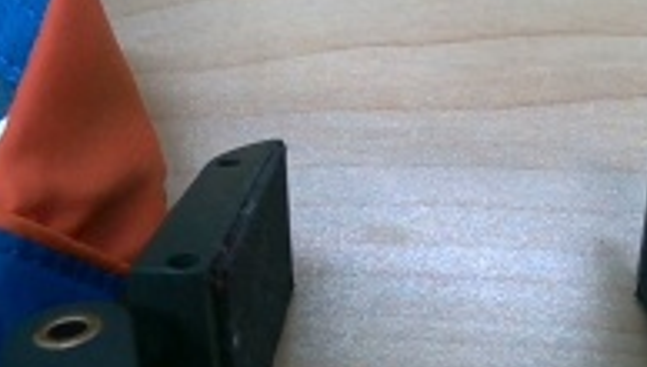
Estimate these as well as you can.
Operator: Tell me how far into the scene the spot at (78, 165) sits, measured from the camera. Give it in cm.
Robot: About 8.5 cm
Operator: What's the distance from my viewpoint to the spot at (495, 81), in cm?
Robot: About 12.4 cm
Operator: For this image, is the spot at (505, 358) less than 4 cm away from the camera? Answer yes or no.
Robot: No
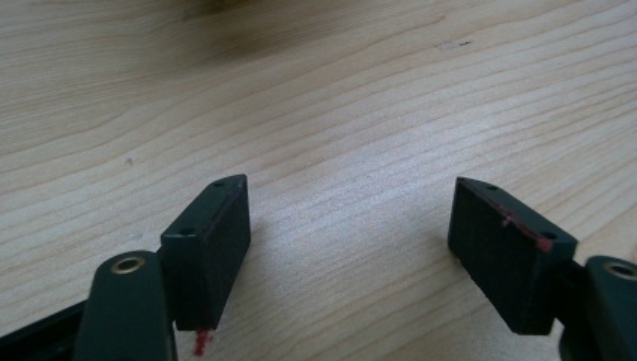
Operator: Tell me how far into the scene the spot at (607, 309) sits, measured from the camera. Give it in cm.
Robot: About 5.2 cm
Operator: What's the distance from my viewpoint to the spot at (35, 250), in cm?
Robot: About 10.4 cm
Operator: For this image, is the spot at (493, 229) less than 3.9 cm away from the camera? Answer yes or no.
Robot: No
